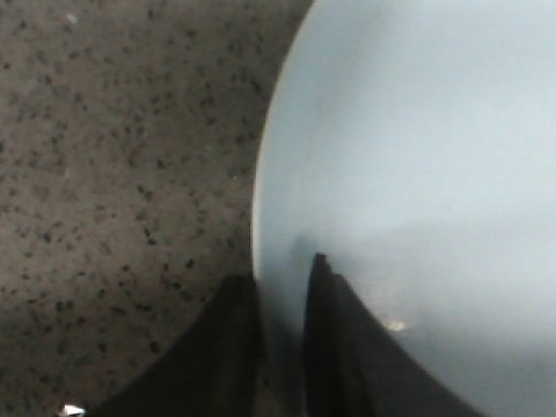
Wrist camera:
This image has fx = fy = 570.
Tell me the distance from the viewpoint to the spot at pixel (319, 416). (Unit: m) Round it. 0.11 m
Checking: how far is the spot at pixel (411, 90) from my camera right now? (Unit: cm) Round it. 14 cm
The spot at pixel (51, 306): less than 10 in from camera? Yes
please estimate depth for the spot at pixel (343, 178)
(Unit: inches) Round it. 5 in
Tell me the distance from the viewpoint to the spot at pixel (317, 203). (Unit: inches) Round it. 5 in
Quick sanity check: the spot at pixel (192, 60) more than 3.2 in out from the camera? Yes
